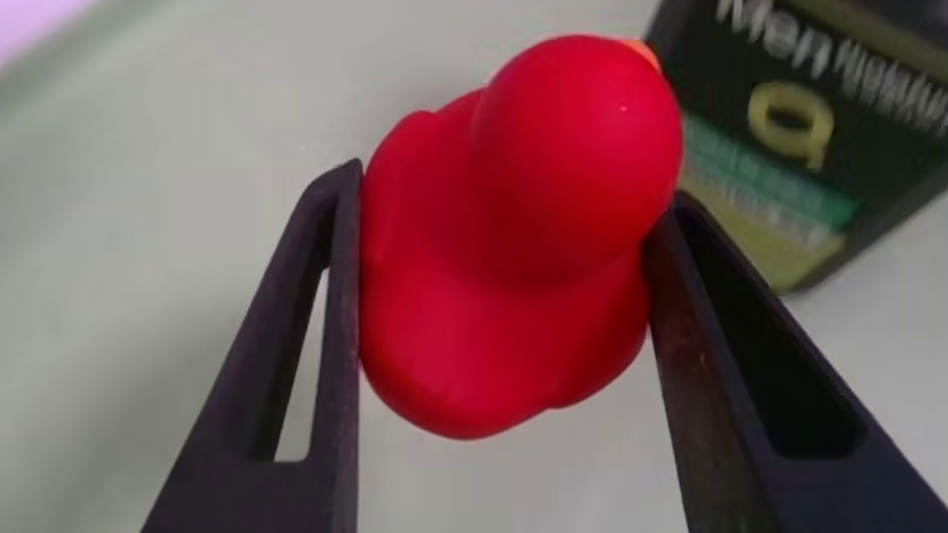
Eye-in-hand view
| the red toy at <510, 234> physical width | 0.03 m |
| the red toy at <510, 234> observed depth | 0.10 m |
